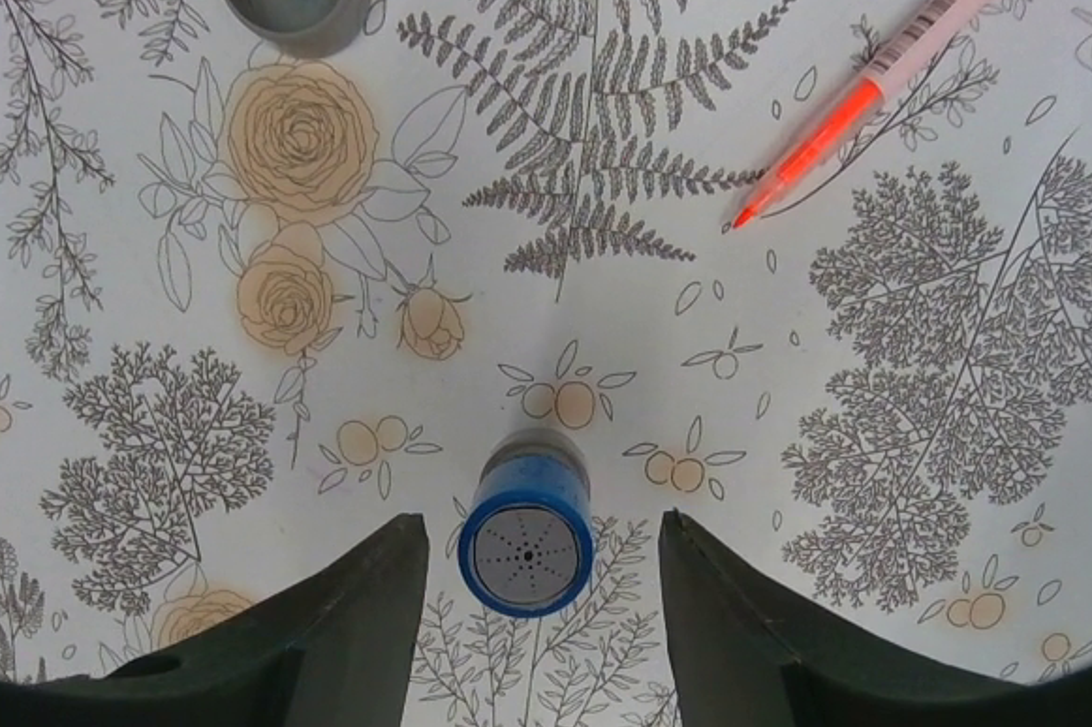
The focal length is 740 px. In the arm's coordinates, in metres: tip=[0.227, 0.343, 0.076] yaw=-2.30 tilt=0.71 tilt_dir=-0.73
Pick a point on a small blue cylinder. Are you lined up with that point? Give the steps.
Small blue cylinder: pixel (529, 530)
Where the gripper would land if lowered straight down: (540, 529)
Offset right in the picture ≈ -0.003 m
Offset up in the picture ≈ 0.000 m
Picture right, in the arm's axes = (cos(yaw), sin(yaw)) = (cos(-2.30), sin(-2.30)) = (-0.666, -0.746)
Picture up, in the arm's axes = (-sin(yaw), cos(yaw)) = (0.746, -0.666)
Move = offset right × picture right + offset up × picture up = -0.003 × (-0.666, -0.746) + 0.000 × (0.746, -0.666) = (0.002, 0.002) m
Target = tip + move = (0.227, 0.343) + (0.002, 0.002) = (0.229, 0.345) m
Distance to move = √(0.002² + 0.002²) = 0.003 m
Lined up (within 0.02 m)? 0.003 < 0.02, so yes
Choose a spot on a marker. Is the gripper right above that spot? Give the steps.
Marker: pixel (899, 64)
Where the gripper would land if lowered straight down: (540, 529)
Offset right in the picture ≈ 0.085 m
Offset up in the picture ≈ 0.101 m
Picture right, in the arm's axes = (cos(yaw), sin(yaw)) = (cos(-2.30), sin(-2.30)) = (-0.666, -0.746)
Picture up, in the arm's axes = (-sin(yaw), cos(yaw)) = (0.746, -0.666)
Move = offset right × picture right + offset up × picture up = 0.085 × (-0.666, -0.746) + 0.101 × (0.746, -0.666) = (0.019, -0.131) m
Target = tip + move = (0.227, 0.343) + (0.019, -0.131) = (0.246, 0.212) m
Distance to move = √(0.019² + (-0.131)²) = 0.132 m
Lined up (within 0.02 m)? 0.132 ≥ 0.02, so no
